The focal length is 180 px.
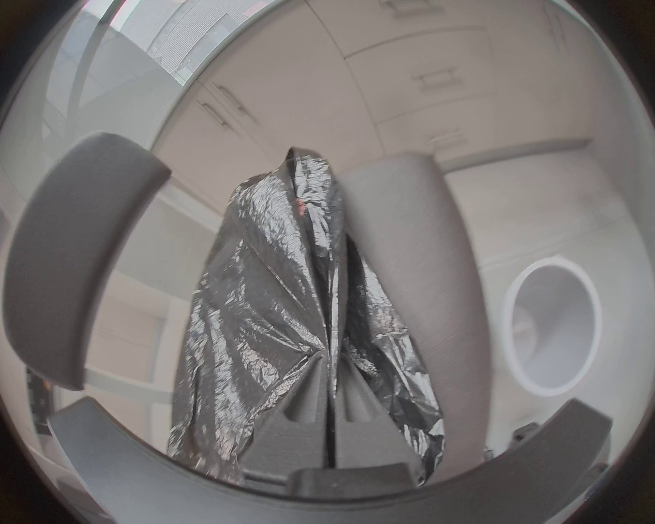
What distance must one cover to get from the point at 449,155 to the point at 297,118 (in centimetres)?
56.2

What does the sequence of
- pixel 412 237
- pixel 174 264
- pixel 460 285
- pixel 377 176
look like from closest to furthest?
pixel 460 285 < pixel 412 237 < pixel 377 176 < pixel 174 264

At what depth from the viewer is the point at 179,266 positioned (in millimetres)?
566

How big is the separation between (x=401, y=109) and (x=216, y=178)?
0.736 metres

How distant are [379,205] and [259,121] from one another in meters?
0.558

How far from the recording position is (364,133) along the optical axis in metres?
0.493

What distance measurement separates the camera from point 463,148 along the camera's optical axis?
1.580 feet

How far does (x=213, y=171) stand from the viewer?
0.592m

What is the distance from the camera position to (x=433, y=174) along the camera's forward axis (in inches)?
6.07

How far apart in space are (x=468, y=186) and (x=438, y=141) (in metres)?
0.230

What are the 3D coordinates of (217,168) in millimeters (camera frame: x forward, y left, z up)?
(582, 440, 377)

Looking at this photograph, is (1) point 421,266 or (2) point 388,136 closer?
(1) point 421,266

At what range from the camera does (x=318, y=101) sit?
15.89 inches

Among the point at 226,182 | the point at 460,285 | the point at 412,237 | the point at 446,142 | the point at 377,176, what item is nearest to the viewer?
the point at 460,285

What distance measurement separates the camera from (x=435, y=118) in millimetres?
412

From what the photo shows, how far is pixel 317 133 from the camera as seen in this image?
0.498 meters

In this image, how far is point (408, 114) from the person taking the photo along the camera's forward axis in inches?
16.44

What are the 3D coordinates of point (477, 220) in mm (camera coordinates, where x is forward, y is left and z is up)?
(499, -530, 150)

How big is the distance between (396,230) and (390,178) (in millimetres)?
70

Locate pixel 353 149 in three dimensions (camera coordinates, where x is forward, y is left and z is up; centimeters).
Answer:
(54.8, -9.0, 39.6)

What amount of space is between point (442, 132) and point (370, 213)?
60.5cm

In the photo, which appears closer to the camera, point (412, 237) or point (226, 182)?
point (412, 237)
